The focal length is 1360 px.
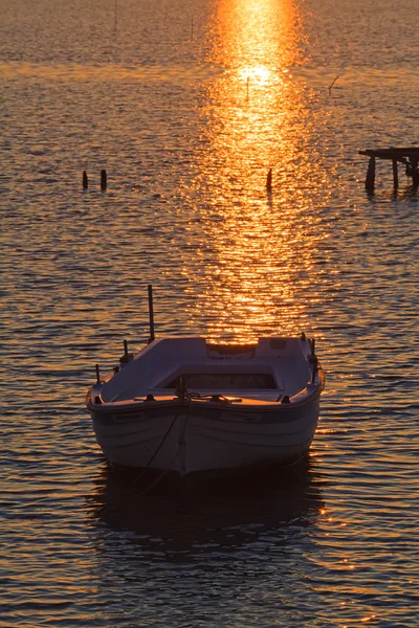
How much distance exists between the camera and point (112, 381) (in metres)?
34.0

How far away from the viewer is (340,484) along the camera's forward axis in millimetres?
32344

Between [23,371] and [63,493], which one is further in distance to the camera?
[23,371]

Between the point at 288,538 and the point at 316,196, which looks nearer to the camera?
the point at 288,538

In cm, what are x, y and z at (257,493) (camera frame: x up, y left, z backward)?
(-422, -112, -3198)

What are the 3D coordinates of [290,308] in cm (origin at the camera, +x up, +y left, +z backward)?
(21, -292, -4897)

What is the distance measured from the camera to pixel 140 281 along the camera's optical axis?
53156 millimetres

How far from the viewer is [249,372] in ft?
117

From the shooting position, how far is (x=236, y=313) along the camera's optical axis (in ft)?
158

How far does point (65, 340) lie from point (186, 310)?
19.5 ft

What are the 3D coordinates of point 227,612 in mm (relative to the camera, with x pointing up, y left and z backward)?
(-5732, -351, -26094)

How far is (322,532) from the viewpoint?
29797mm

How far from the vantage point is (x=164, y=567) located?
28.0 meters

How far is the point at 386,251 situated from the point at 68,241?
1416cm

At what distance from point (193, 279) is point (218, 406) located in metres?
23.3

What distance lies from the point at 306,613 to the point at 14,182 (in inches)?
2130

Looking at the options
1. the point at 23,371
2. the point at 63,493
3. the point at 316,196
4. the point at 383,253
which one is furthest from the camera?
the point at 316,196

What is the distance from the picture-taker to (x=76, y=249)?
59.4m

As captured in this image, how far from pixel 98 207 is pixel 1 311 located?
2247cm

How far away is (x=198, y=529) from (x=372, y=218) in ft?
131

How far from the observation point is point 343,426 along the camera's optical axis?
36188mm

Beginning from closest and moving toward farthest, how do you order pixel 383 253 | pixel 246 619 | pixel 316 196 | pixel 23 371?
pixel 246 619 < pixel 23 371 < pixel 383 253 < pixel 316 196

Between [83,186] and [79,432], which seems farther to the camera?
[83,186]
